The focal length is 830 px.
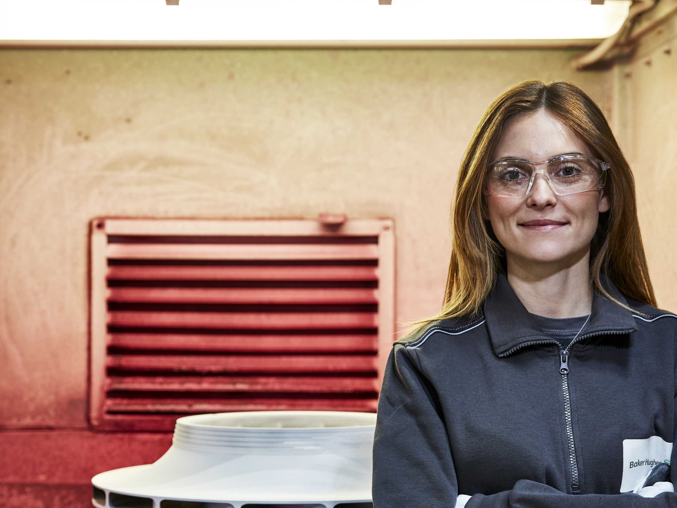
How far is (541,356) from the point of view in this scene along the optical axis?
4.57ft

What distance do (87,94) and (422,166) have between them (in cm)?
125

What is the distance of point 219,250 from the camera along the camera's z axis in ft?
9.66

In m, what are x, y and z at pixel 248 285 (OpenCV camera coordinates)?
(-0.33, 0.11, 2.98)

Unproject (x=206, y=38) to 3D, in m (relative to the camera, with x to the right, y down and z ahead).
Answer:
(-0.43, -0.69, 2.64)

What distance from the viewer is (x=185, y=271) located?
2.94m

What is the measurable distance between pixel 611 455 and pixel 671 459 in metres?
0.11

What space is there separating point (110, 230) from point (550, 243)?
6.34ft

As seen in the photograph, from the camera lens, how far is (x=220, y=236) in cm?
296

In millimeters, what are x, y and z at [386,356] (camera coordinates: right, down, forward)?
(173, 378, 3045)

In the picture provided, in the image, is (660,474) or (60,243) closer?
(660,474)

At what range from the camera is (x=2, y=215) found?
2944mm

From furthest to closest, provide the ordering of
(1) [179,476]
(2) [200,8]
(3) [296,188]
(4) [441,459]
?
(3) [296,188] > (2) [200,8] > (1) [179,476] > (4) [441,459]

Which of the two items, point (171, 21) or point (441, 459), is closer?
point (441, 459)

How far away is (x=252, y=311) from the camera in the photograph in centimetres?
298

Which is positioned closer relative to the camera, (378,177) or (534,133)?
(534,133)

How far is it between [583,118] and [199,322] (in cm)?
182

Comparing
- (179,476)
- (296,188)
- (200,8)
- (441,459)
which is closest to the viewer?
(441,459)

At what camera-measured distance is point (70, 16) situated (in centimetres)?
251

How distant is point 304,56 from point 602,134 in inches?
69.7

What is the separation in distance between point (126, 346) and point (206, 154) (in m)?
0.76

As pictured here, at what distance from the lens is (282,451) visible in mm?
1922

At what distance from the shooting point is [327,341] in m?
2.98
